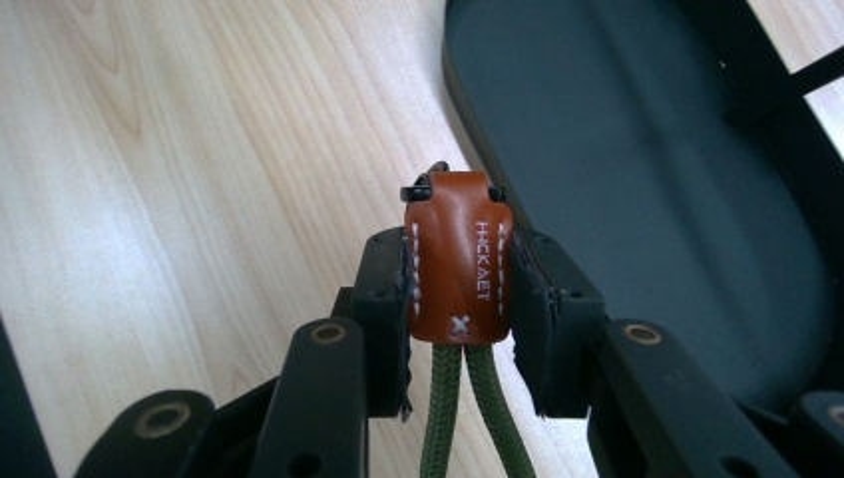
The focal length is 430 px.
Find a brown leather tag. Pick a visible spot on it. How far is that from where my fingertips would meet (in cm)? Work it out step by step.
Where the fingertips would meet: at (455, 263), depth ≈ 11.2 cm
Brown leather tag: at (458, 261), depth ≈ 8.9 cm
Forward = object depth − fingertip depth = 8.9 − 11.2 = -2.3 cm
Right of the fingertips ≈ -0.1 cm
Down from the fingertips ≈ -0.2 cm
Total distance = √(forward² + right² + down²) = √((-2.3)² + (-0.1)² + (-0.2)²) = 2.3 cm
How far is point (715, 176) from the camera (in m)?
0.238
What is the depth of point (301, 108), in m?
0.240
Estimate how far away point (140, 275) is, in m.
0.228
